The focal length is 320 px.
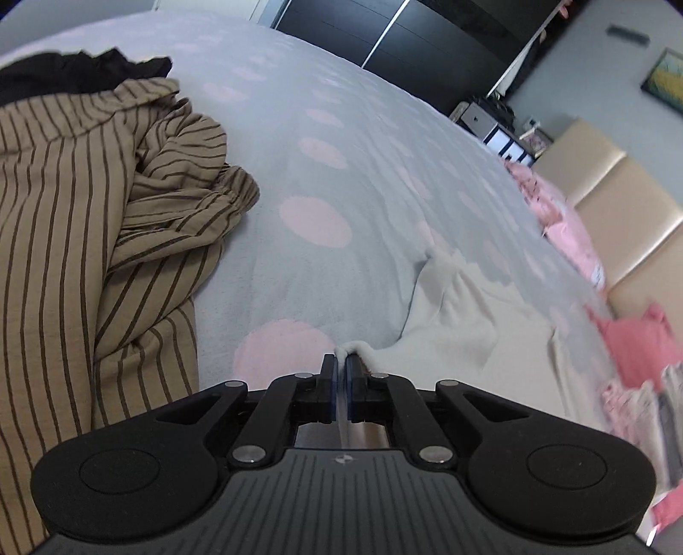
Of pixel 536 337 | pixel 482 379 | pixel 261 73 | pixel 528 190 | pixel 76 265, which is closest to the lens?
pixel 76 265

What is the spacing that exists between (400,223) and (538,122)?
2054 millimetres

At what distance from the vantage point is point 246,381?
0.168m

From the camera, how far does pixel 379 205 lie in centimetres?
37.5

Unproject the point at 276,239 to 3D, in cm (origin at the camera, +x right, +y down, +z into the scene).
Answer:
(-5.4, -3.6, 24.8)

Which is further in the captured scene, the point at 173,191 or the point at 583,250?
the point at 583,250

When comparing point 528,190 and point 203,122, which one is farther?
point 528,190

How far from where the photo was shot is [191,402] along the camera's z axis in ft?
0.252

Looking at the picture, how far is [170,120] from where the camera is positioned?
0.670 ft

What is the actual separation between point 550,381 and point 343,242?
33.4cm

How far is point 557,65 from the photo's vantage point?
59.88 inches

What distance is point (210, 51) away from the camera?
485mm

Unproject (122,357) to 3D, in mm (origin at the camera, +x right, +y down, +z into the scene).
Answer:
(-102, 33, 118)

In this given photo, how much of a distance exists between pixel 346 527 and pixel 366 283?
0.238 meters

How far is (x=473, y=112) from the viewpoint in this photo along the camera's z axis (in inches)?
67.55

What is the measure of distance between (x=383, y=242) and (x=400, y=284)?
0.054 metres

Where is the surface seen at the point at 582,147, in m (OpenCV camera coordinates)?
(1.239, -0.717, 1.203)

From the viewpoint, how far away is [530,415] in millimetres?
68

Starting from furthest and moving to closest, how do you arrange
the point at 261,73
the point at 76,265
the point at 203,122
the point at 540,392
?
the point at 261,73, the point at 540,392, the point at 203,122, the point at 76,265

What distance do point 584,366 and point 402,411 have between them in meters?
0.595

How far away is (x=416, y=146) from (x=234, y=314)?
2.027 ft

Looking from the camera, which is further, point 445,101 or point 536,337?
point 445,101

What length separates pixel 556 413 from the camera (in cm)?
31.8
